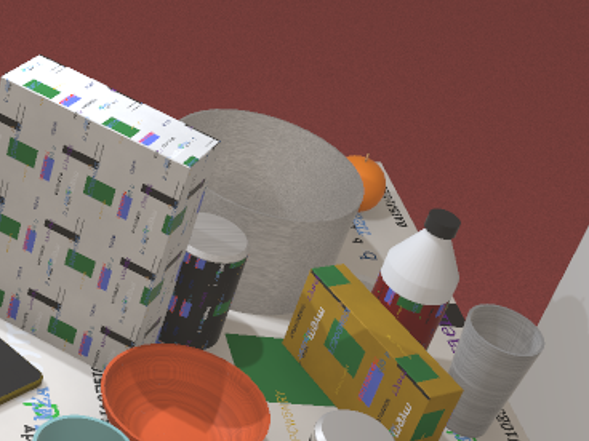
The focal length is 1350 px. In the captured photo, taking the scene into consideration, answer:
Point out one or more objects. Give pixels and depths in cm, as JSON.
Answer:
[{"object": "box", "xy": [82, 211], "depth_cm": 110.2}, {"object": "bowl", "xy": [184, 406], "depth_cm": 115.2}, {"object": "cup", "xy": [490, 365], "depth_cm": 119.2}]

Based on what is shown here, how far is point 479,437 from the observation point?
125.2cm

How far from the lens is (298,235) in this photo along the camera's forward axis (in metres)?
1.260

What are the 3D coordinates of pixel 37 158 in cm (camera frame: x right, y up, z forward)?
(-21.0, 5.0, 109.7)

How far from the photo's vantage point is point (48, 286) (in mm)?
1147

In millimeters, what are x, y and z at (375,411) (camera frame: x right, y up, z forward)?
(71, -169, 1180)

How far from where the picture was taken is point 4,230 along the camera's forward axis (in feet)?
3.740

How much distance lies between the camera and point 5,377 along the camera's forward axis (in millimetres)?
1107

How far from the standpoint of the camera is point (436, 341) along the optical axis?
136.5 cm

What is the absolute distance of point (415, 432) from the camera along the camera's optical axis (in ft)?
3.754

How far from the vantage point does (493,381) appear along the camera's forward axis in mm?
1202
